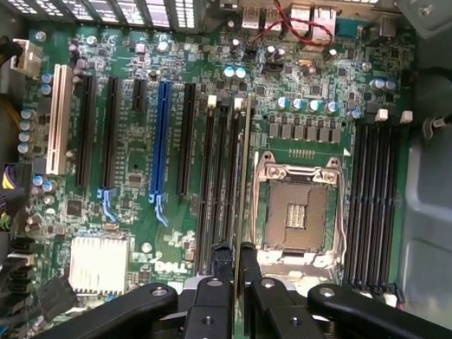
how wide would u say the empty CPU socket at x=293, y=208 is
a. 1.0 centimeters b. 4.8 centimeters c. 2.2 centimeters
b

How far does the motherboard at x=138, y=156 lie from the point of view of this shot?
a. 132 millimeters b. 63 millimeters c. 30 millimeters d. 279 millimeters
d

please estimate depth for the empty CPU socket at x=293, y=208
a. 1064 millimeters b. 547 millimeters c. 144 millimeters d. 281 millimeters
d

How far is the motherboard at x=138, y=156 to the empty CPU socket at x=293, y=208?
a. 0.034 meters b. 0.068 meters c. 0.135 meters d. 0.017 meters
c

